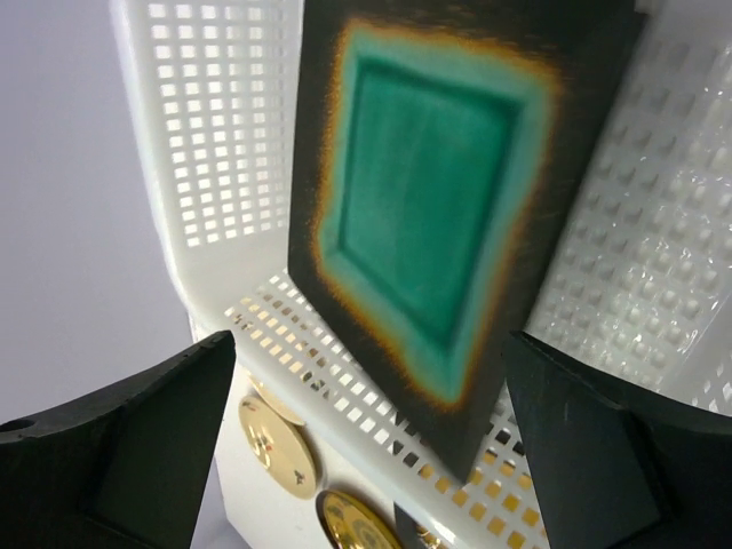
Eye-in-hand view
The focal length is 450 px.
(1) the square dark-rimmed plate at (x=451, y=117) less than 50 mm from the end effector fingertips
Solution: no
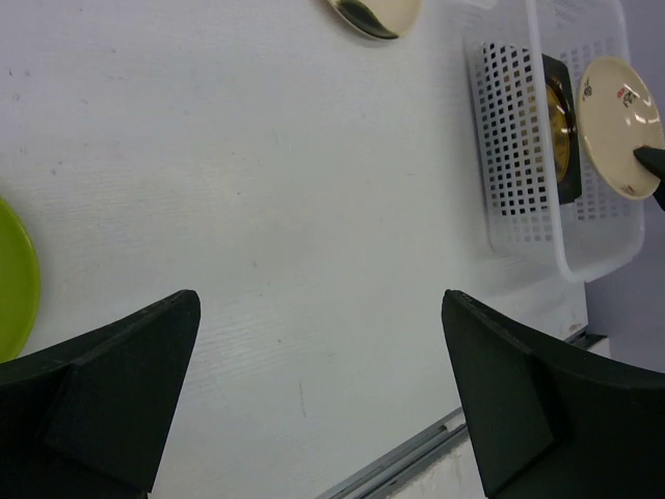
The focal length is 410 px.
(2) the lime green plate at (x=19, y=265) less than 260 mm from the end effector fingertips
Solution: yes
